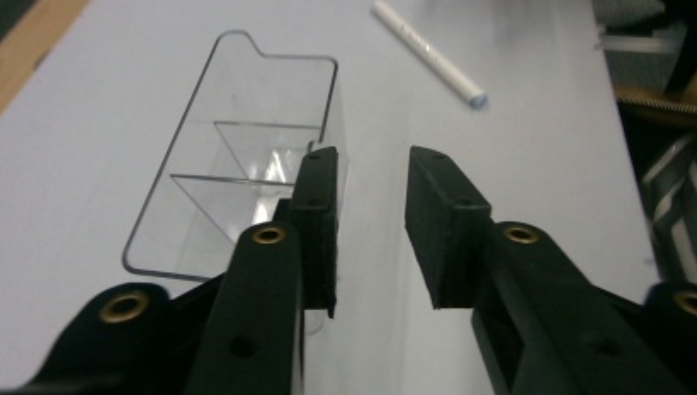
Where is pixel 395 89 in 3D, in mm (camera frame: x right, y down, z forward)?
(38, -88, 301)

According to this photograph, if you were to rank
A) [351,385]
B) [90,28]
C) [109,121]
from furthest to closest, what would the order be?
[90,28] > [109,121] > [351,385]

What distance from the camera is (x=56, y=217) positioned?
0.887 feet

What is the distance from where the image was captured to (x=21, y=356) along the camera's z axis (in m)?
0.22

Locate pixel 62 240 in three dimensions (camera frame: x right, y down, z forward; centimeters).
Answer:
(-20.5, 3.1, 26.1)

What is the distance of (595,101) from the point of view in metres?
0.28

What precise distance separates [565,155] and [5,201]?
0.42 meters

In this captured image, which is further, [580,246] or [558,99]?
[558,99]

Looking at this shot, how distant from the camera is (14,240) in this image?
264 mm

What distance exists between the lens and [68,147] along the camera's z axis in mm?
302

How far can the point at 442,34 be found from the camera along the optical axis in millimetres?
327

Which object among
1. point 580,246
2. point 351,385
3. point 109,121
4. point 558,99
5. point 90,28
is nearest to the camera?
point 351,385

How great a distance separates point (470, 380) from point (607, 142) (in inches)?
7.55

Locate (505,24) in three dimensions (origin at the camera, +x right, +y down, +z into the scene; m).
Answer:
(0.139, -0.153, 0.325)

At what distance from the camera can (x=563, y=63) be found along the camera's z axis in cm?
29.7

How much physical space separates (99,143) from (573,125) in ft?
1.22

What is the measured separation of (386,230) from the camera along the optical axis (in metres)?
0.24

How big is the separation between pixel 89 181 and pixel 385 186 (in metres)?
0.23

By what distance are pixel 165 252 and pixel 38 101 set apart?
0.29 m

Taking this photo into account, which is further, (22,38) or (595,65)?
(22,38)

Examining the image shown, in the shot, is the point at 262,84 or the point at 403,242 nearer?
the point at 262,84

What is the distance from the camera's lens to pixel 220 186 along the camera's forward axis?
0.526ft

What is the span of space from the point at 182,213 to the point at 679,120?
0.35 meters
